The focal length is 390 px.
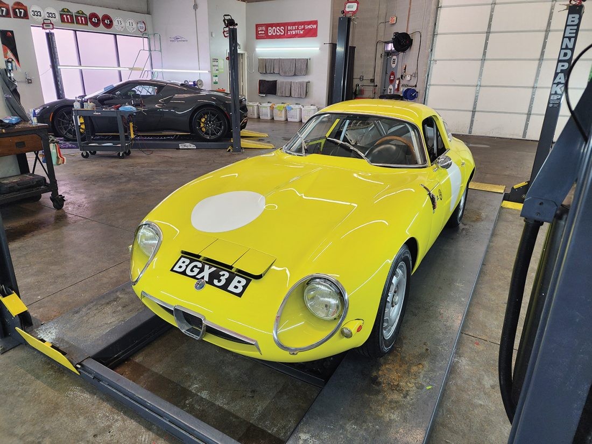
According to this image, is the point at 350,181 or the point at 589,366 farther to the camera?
the point at 350,181

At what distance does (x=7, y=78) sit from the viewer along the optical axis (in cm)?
449

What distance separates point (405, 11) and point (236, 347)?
13.7 meters

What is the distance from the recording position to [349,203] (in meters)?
2.31

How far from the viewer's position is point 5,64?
472 centimetres

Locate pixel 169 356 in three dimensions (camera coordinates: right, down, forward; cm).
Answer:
(-76, 80, 231)

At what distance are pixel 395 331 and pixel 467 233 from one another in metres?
2.12

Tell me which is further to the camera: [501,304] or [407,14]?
[407,14]

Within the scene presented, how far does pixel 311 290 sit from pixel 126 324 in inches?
50.6

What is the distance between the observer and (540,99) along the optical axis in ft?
35.8

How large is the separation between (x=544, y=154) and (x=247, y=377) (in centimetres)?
454

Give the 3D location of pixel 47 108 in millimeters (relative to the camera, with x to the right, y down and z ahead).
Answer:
(-5180, -2368, 8102)

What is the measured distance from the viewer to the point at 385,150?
2.97 meters

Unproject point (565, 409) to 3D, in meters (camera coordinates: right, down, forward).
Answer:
(0.61, 0.42, 0.88)

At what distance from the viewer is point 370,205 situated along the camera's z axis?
225 cm

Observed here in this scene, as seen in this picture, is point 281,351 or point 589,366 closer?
point 589,366

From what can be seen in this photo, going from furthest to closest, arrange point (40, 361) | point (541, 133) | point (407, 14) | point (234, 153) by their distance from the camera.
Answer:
1. point (407, 14)
2. point (234, 153)
3. point (541, 133)
4. point (40, 361)

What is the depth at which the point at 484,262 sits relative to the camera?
3.53m

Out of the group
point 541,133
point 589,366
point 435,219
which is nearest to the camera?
point 589,366

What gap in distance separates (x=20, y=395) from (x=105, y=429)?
56 cm

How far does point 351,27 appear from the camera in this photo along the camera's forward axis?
14.2 metres

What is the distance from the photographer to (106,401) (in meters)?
1.95

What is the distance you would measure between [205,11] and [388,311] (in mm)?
14464
